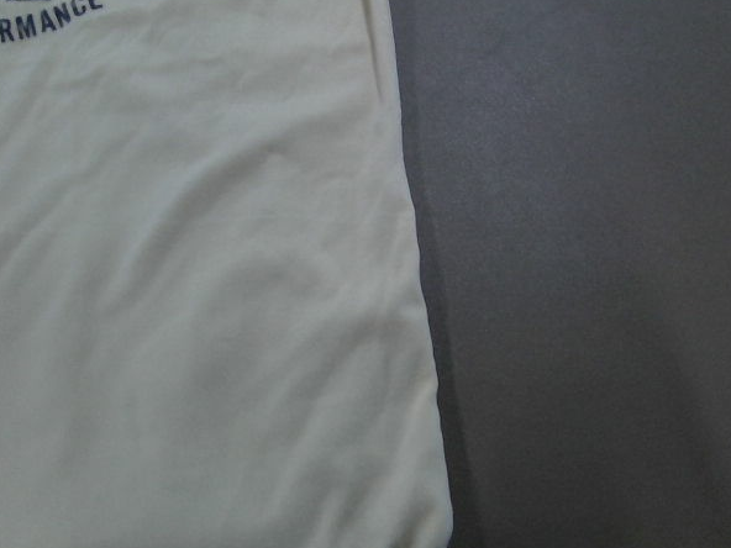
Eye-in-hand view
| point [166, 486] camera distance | 17 centimeters |
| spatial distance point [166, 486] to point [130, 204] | 10 centimeters |
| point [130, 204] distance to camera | 20 centimeters |
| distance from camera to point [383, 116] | 22 centimeters |
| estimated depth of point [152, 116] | 22 centimeters |
